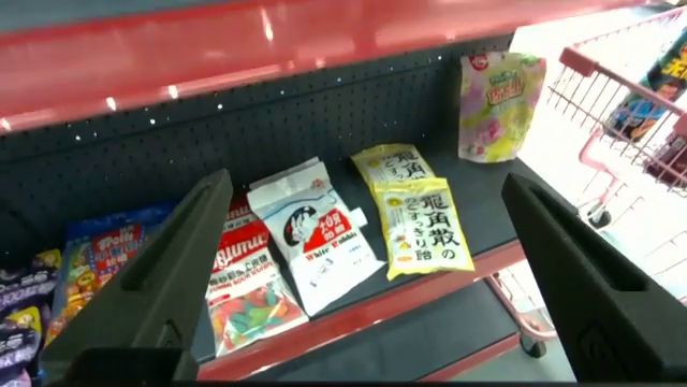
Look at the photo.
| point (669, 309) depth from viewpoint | 7 centimetres |
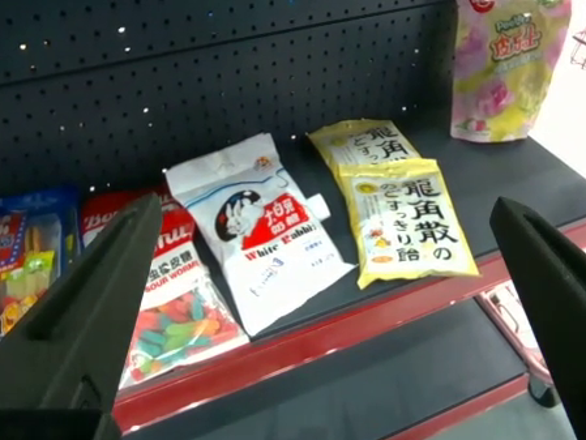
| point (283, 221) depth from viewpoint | 49 centimetres |
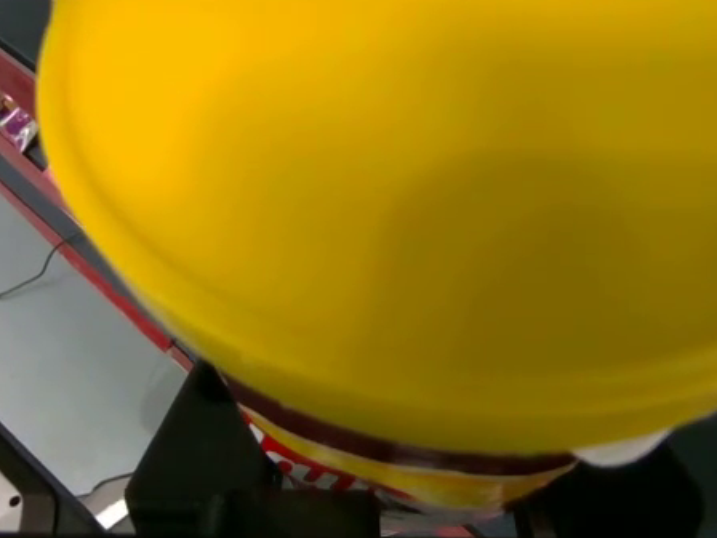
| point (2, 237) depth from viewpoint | 142 centimetres |
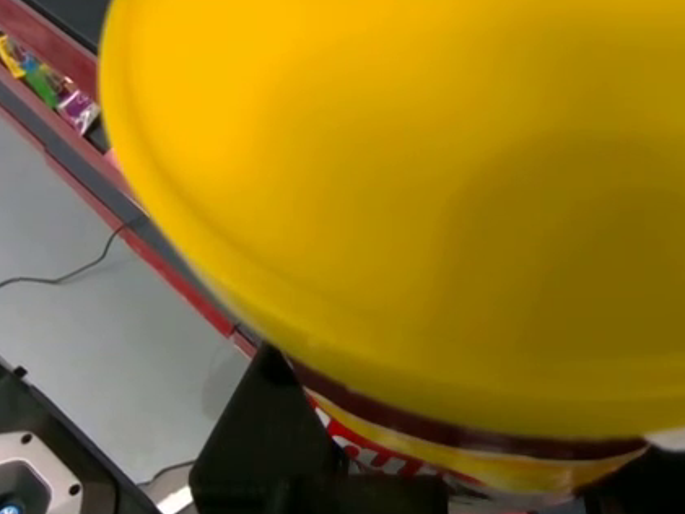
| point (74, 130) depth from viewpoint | 106 centimetres |
